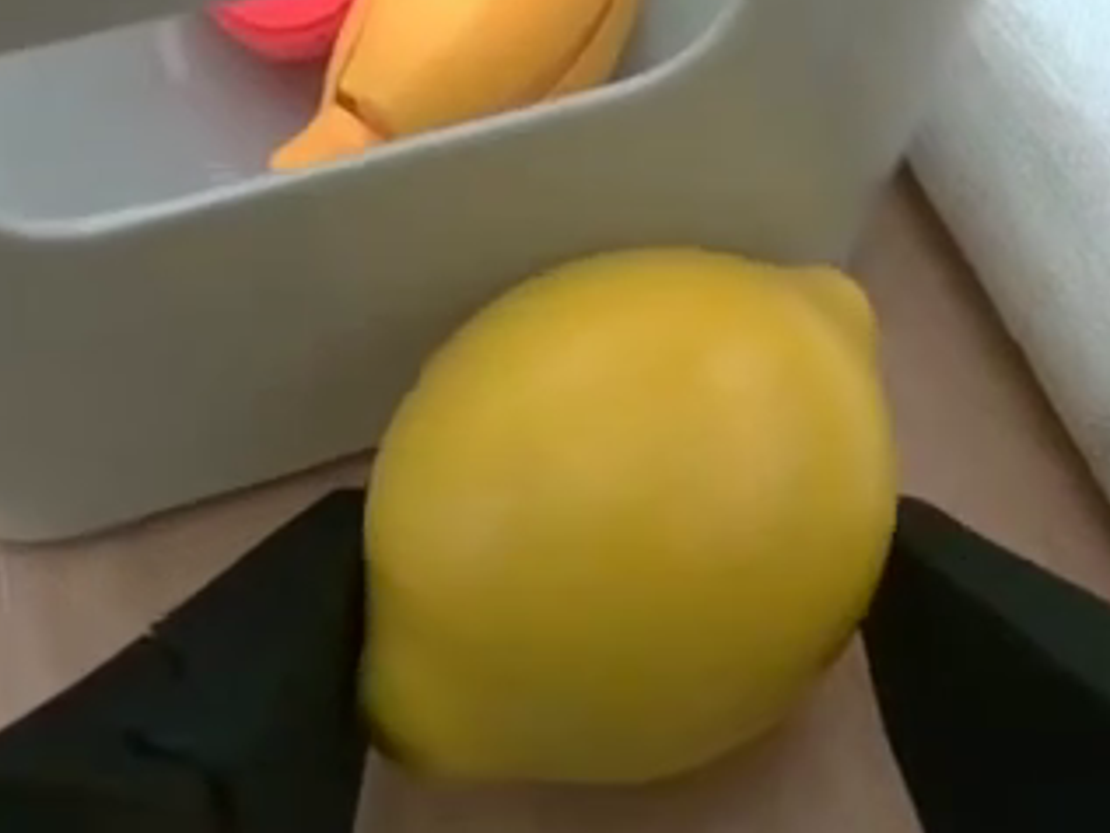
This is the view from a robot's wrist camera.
**width check, the lemon at (639, 467) vs 0.9 inches: is it wider
A) Yes
B) No**
A

**Which is farther from the spot the photo was taken from, the lemon at (639, 467) or the banana at (488, 22)?
A) the banana
B) the lemon**
A

